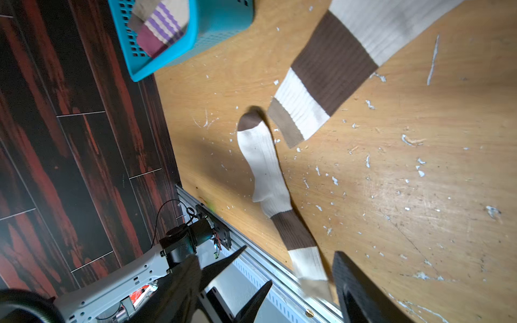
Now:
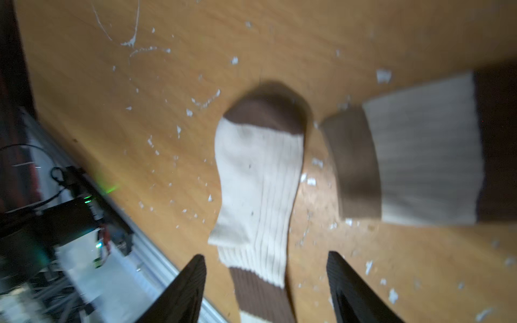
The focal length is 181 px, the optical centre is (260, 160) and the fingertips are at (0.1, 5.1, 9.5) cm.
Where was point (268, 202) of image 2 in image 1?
[268, 162]
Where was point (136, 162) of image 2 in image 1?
[220, 181]
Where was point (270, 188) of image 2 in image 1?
[266, 154]
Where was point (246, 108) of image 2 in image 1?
[242, 122]
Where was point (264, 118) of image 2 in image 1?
[249, 122]
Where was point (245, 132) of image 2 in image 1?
[247, 132]
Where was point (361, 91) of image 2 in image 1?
[272, 91]
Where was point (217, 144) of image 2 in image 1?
[240, 145]
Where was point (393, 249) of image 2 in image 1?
[319, 152]
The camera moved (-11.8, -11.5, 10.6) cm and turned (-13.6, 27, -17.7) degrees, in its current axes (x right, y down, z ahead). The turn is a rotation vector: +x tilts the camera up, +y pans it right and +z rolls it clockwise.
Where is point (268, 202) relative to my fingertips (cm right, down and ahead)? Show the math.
Same point in image 1: (268, 162)
Lens distortion: small
With the camera's turn undone = (268, 162) rotated by (13.6, -27, 17.7) degrees = (184, 104)
Parallax in y = 104 - 202 = -98 px
Pixels from centre = 104 - 160 = -56 px
Depth = (focal length * move down - pixels from centre * move ahead) / parallax = (181 * (-11.5) - (-56) * 10.6) / (-98) = (-2081.5 - (-593.6)) / (-98) = -1487.9 / (-98) = 15.2 cm
Right of the camera ≈ 0.6 cm
Down from the camera ≈ 3.3 cm
Offset = (right, down, depth) - fingertips = (0.6, 3.3, 15.2) - (0.1, 5.1, 9.5) = (0.5, -1.8, 5.7) cm
If I closed now, would that point be between the fingertips? no
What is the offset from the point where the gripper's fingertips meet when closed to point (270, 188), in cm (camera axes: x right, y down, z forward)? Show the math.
Same point in image 1: (266, 154)
Lens distortion: small
With the camera's turn undone = (266, 154) rotated by (13.6, -27, 17.7) degrees = (184, 95)
Parallax in y = 95 - 188 = -93 px
Pixels from centre = 95 - 160 = -65 px
Depth = (focal length * move down - pixels from centre * move ahead) / parallax = (181 * (-11.5) - (-65) * 10.6) / (-93) = (-2081.5 - (-689)) / (-93) = -1392.5 / (-93) = 15.0 cm
Right of the camera ≈ 0.8 cm
Down from the camera ≈ 2.1 cm
Offset = (right, down, depth) - fingertips = (0.8, 2.1, 15.0) - (0.1, 5.1, 9.5) = (0.7, -3.0, 5.5) cm
If I closed now, would that point be between the fingertips? no
